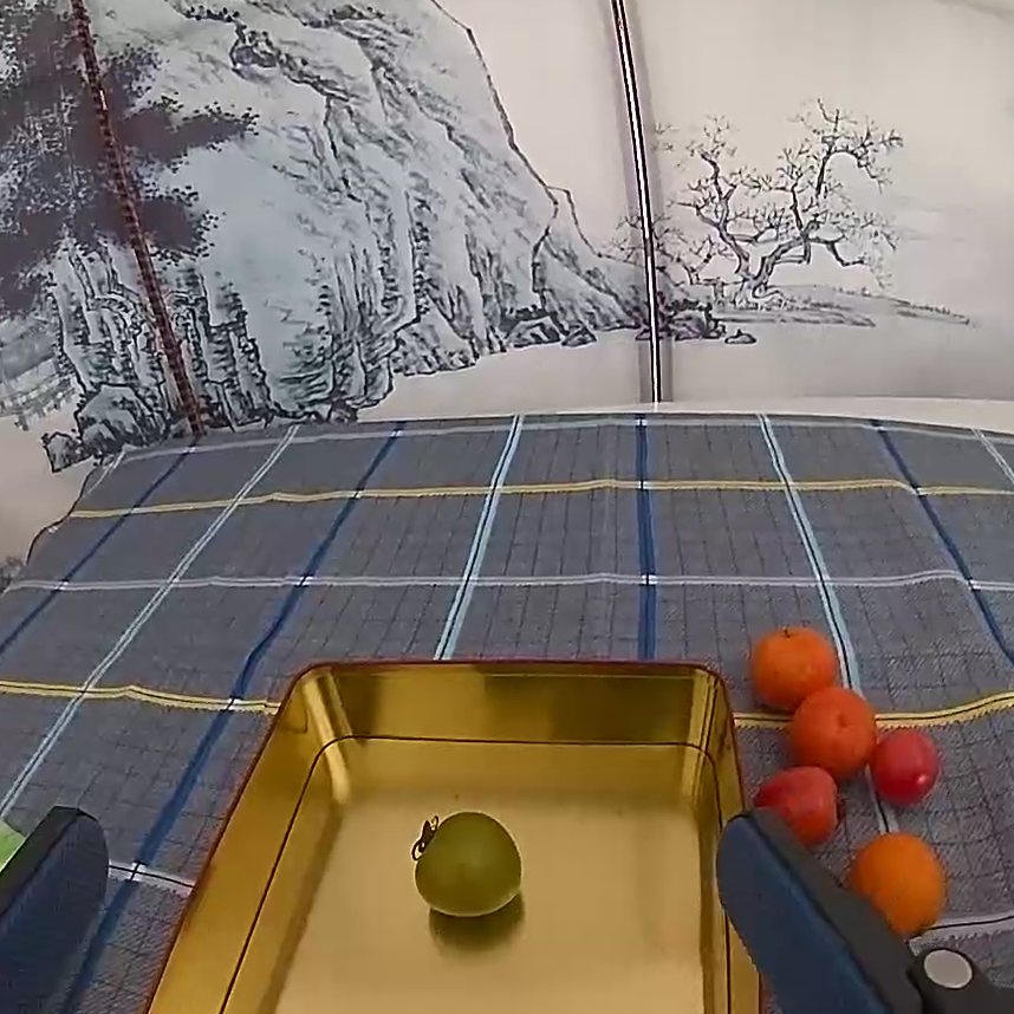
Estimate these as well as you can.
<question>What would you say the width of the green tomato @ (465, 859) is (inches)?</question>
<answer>1.4 inches</answer>
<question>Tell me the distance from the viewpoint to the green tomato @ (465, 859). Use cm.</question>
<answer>23.4 centimetres</answer>
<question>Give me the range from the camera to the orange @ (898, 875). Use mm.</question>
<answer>189 millimetres</answer>
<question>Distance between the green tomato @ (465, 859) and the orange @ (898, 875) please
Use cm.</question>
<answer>15.0 centimetres</answer>
